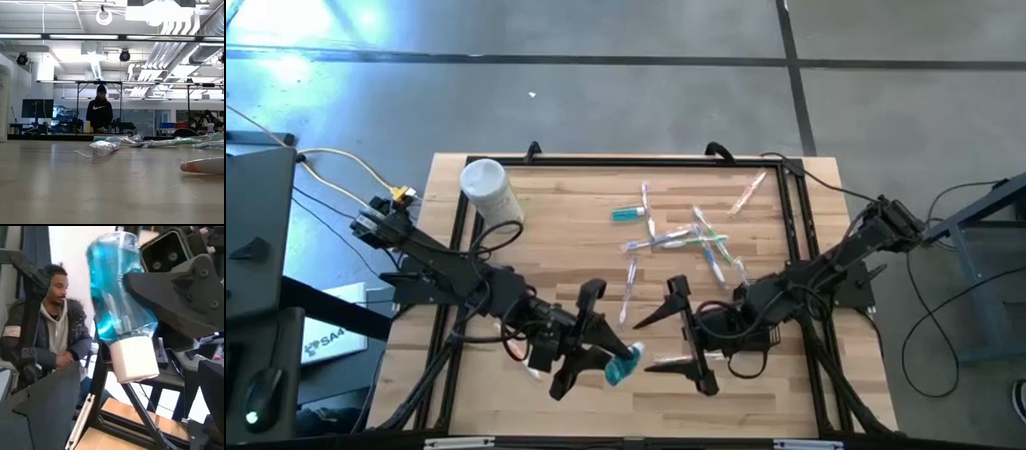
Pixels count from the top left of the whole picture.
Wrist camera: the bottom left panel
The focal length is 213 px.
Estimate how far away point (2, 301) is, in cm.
255.2
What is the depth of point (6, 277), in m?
2.492
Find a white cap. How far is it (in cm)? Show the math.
Pixel: (135, 358)
Endpoints: (128, 337), (138, 380)
Size in the image = sqrt((138 - 128)^2 + (380 - 337)^2) = 44 px
Actual size ≈ 2.1 cm
Depth = focal length * actual size / size in the image = 213 * 2.1 / 44 = 10.2 cm
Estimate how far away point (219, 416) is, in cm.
8.7
